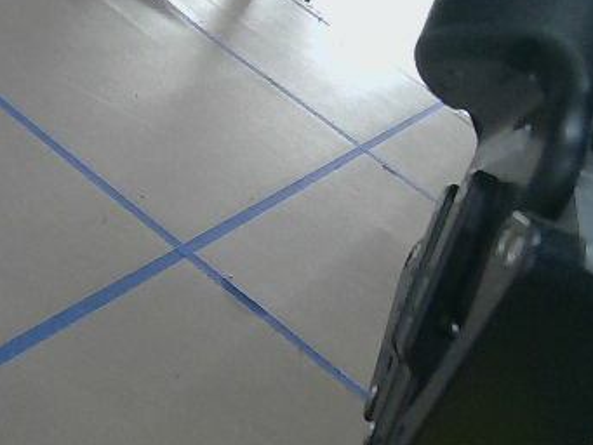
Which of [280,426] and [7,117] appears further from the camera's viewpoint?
[7,117]

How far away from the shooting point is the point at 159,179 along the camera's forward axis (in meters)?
0.68

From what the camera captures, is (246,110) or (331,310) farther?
(246,110)

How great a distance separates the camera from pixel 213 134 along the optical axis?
0.79 meters

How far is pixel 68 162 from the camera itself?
0.65m

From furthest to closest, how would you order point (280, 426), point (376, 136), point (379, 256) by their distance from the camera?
point (376, 136), point (379, 256), point (280, 426)

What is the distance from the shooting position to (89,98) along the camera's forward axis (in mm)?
740

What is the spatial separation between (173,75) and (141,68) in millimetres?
34

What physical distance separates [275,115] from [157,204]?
0.27 metres

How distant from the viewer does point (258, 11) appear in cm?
112.8

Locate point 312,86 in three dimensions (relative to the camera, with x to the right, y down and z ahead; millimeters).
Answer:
(18, -159, 1000)

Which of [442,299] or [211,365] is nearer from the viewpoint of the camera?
[442,299]

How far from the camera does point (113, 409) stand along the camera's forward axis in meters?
0.47

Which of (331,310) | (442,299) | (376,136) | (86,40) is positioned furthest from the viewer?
(376,136)

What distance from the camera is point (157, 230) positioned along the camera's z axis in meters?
0.63

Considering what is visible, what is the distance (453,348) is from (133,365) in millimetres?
364

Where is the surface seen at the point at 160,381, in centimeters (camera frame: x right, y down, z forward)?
(-8.0, 9.4, 49.9)

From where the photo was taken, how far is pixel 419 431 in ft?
0.56

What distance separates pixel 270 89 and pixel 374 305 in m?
0.35

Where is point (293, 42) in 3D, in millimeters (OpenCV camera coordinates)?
(-4, -228, 1089)

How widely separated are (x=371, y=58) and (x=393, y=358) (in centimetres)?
102.3

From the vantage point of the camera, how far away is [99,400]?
0.47 metres

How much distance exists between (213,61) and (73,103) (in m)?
0.24
